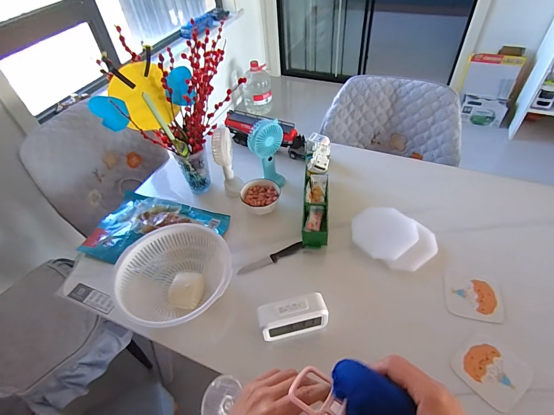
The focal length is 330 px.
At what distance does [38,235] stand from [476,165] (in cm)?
265.2

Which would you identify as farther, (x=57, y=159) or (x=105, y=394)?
(x=105, y=394)

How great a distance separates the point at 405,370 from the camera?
300mm

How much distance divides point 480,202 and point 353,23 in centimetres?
206.5

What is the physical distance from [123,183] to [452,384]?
1.169m

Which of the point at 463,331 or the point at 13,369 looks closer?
the point at 463,331

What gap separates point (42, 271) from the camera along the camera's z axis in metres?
1.133

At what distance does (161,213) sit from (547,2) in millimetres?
2378

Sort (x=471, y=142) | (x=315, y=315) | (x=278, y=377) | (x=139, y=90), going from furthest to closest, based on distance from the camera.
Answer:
(x=471, y=142) → (x=139, y=90) → (x=315, y=315) → (x=278, y=377)

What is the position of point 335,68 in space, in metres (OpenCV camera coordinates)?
(0.476, -1.133, 2.674)

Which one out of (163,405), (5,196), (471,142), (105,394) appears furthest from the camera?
(471,142)

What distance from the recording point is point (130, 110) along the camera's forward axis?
0.731m

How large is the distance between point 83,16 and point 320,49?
175.8 centimetres

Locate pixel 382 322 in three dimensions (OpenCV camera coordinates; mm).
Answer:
(219, 240, 680)

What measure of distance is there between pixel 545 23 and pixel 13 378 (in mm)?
2936

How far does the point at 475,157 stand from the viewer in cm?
230.7

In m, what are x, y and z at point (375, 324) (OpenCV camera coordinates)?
(0.206, 0.244, 0.683)

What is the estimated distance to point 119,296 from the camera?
0.673m

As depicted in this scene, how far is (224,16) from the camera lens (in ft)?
7.278

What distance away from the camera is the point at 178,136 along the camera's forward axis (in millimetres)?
835

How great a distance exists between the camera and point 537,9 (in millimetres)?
1884

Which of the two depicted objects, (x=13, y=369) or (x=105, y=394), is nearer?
(x=13, y=369)

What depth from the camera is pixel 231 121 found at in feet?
3.587
